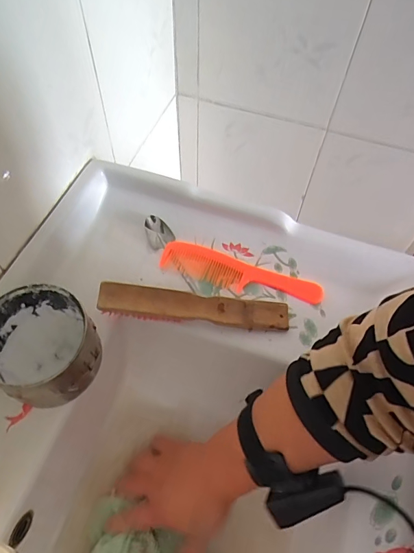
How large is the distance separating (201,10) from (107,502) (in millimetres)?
653

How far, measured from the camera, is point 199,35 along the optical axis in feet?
1.96

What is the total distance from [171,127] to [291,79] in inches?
9.96

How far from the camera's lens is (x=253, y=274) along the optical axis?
0.47 m

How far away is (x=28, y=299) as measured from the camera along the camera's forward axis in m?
0.40

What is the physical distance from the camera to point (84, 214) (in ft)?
1.62

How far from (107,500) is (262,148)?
66.5 centimetres

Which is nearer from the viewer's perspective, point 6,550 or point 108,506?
point 6,550

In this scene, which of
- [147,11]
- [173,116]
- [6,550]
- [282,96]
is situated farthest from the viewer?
[173,116]

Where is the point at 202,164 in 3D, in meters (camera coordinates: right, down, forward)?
(-0.010, -0.247, 0.862)

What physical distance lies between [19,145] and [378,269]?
0.46m

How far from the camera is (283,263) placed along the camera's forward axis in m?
0.48

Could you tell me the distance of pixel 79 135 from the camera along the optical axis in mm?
478

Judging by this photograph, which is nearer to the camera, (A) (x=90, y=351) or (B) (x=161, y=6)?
(A) (x=90, y=351)

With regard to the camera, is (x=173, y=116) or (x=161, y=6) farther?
(x=173, y=116)

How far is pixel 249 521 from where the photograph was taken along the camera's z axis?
42.6 cm

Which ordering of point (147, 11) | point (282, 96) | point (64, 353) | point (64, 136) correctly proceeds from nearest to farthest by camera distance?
point (64, 353), point (64, 136), point (147, 11), point (282, 96)

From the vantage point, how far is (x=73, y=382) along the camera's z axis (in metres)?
0.37

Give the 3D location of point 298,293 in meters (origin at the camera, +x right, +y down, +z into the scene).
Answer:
(0.109, 0.021, 0.466)

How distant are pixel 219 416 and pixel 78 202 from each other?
31.6cm

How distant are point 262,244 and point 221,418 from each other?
0.22 metres

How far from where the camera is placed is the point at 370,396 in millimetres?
270

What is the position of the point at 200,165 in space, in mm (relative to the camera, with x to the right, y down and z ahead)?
(-14, -245, 863)
